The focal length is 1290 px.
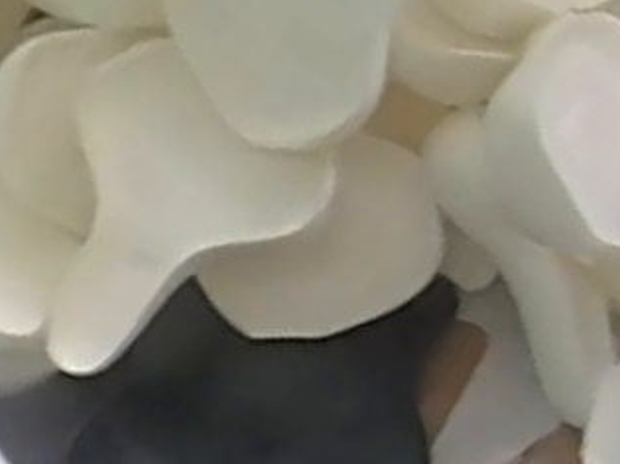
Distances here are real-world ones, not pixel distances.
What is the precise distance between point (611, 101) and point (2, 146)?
0.445m

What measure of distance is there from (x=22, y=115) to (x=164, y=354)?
20.5 cm

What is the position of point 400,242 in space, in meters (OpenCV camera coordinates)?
(0.067, 0.008, 0.955)

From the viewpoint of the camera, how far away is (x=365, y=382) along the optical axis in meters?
0.955

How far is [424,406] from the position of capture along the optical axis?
952 mm

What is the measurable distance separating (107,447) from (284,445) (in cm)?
12.6

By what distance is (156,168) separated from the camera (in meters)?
0.926

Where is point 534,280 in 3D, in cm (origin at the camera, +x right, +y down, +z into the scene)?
(16.0, 3.4, 91.7)

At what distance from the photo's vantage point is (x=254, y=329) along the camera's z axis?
95.7 centimetres

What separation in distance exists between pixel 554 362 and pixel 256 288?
22.5cm

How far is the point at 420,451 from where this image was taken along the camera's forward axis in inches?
36.80

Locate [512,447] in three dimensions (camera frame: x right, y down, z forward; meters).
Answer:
(0.148, 0.157, 0.938)

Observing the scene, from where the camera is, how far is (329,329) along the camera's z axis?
3.168 feet

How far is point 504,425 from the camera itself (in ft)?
3.098

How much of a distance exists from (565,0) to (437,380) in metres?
0.322

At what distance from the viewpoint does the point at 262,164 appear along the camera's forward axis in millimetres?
924

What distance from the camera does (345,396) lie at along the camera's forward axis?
37.47 inches

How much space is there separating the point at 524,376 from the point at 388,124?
216 mm
